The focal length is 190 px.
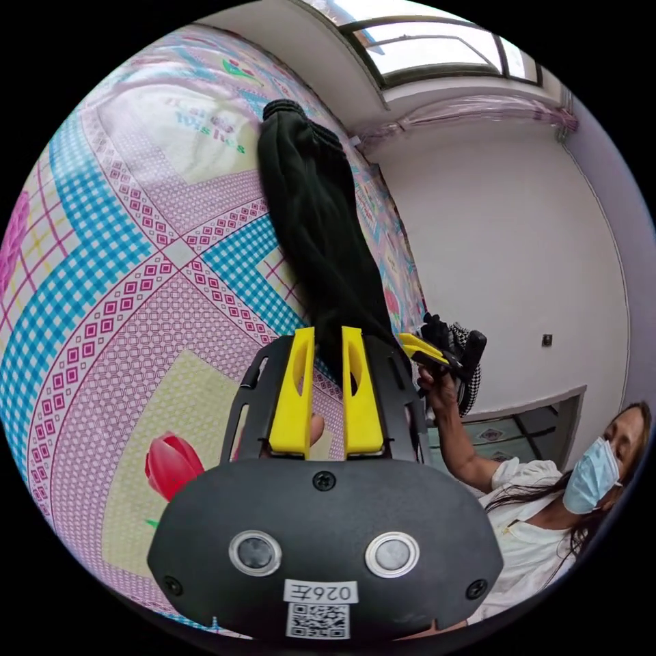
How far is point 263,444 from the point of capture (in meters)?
0.063

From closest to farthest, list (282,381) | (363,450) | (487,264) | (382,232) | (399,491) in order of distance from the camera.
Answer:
(399,491)
(363,450)
(282,381)
(382,232)
(487,264)

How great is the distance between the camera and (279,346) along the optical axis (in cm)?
10.4

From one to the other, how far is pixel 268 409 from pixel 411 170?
6.206ft

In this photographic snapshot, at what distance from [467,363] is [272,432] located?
426 millimetres

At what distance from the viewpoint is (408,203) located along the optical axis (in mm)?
1252

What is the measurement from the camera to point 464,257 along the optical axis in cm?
111.0

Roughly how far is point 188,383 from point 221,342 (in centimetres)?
3.7

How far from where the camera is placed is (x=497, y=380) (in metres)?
1.057

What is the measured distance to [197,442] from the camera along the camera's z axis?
0.090m

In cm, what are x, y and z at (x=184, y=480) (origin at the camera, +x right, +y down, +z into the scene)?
(-8.6, 8.5, 7.3)

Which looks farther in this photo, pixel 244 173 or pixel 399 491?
pixel 244 173

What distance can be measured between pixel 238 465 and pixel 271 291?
14.9 cm

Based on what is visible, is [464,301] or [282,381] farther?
[464,301]

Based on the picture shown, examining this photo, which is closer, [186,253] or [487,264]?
[186,253]

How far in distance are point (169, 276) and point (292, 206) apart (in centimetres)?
14.7

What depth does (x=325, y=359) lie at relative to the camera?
0.219m

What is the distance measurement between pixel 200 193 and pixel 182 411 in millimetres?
166

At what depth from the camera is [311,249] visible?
18.3cm

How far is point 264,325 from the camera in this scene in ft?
0.517

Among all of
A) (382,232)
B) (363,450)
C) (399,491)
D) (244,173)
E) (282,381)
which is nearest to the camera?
(399,491)

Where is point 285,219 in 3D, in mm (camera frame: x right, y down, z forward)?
(-47, -124, 180)

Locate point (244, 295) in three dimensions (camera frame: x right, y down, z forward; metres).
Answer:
(-0.069, -0.032, 0.145)
